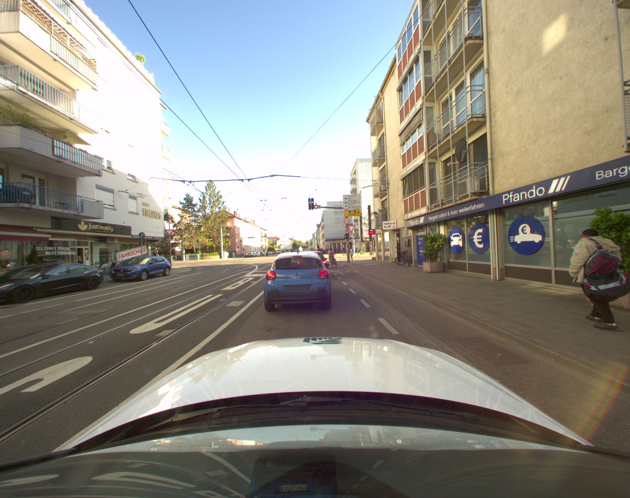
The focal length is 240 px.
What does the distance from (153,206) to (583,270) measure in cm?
2808

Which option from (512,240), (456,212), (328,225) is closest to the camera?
(512,240)

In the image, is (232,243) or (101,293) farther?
(232,243)

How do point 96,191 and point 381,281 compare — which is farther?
point 96,191

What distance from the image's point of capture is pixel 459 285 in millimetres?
7697

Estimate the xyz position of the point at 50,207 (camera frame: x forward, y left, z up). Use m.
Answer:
(14.64, 16.72, 2.45)

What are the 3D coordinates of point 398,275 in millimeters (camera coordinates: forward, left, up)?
(11143, -3766, -1302)

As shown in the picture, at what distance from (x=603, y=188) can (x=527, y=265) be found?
2.49 m

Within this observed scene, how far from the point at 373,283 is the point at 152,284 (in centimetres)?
1179

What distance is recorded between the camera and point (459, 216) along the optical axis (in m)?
10.9

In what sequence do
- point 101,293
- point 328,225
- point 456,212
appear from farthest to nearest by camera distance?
1. point 328,225
2. point 101,293
3. point 456,212

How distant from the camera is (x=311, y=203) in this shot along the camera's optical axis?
2318 cm

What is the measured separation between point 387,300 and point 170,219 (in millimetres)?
66682

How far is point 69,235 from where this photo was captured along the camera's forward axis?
1536 cm

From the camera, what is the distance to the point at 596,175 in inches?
196

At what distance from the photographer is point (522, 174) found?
23.5 feet

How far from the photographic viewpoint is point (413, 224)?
44.6ft

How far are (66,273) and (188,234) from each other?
55.2 meters

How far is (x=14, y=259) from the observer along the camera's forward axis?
41.3 ft

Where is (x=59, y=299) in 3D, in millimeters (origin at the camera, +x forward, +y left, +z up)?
(9533, 10495, -2068)

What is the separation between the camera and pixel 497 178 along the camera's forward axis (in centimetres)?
812

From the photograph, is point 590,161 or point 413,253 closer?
point 590,161

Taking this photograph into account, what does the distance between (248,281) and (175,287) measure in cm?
321
